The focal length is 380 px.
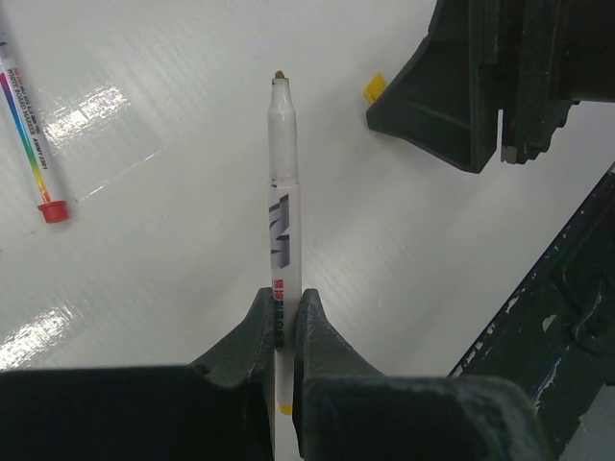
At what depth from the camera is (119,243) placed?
0.571ft

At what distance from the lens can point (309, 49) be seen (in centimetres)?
22.1

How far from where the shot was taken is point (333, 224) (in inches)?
8.63

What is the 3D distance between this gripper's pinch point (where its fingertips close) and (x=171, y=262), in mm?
71

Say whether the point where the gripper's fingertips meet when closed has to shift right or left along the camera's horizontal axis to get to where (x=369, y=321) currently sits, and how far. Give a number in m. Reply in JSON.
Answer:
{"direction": "right", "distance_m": 0.042}

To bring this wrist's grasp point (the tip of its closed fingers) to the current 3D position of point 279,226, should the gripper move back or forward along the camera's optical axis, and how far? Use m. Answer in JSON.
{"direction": "back", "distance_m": 0.035}

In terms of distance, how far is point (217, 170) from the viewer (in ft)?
0.638

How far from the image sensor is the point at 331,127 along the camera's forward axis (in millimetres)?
223

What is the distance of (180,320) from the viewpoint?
0.182m

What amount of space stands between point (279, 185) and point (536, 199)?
26.1 centimetres

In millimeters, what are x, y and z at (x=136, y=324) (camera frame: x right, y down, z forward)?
(-82, 42, 174)

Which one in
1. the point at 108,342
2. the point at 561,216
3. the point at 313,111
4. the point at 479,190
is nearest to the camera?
the point at 108,342

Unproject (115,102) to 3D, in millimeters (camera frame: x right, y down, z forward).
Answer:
(-94, -63, 178)

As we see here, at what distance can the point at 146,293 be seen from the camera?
177 millimetres

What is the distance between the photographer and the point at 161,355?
17.8 cm

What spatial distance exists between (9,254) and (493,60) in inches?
8.23

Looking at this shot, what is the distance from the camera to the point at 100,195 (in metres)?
0.172

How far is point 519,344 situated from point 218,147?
0.246 m

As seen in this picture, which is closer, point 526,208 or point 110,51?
point 110,51

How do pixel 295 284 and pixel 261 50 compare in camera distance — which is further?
pixel 261 50

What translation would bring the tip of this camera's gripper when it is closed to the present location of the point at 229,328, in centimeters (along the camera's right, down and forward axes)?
(-3.4, 2.4, 4.3)

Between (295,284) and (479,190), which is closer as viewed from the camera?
(295,284)

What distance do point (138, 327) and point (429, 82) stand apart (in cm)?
17.9

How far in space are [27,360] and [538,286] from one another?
1.047 ft

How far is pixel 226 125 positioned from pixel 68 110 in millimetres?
72

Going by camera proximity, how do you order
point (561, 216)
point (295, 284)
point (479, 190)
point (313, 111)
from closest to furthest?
point (295, 284) < point (313, 111) < point (479, 190) < point (561, 216)

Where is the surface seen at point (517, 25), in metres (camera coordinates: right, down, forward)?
(0.076, -0.077, 0.136)
